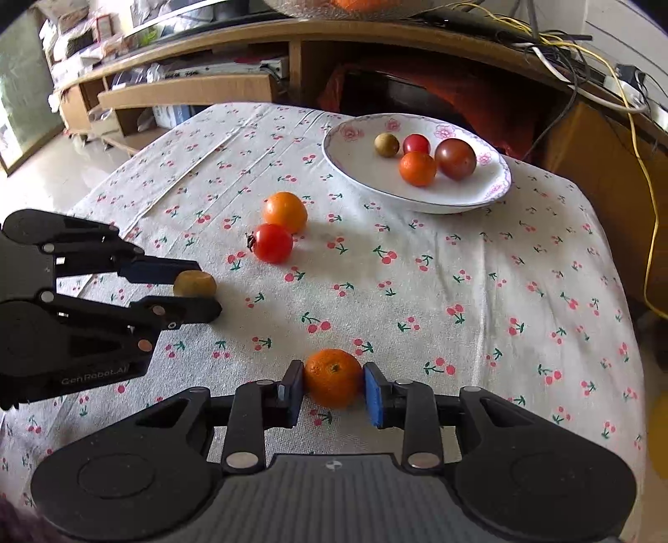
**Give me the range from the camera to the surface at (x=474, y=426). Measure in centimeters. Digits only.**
6.7

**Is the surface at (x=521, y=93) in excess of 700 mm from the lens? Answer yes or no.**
no

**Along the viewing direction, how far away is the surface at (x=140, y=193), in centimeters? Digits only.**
27.5

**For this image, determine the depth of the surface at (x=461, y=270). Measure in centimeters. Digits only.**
22.0

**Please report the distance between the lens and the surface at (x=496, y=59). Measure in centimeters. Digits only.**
26.0

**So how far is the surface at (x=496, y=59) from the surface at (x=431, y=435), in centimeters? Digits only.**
41.5

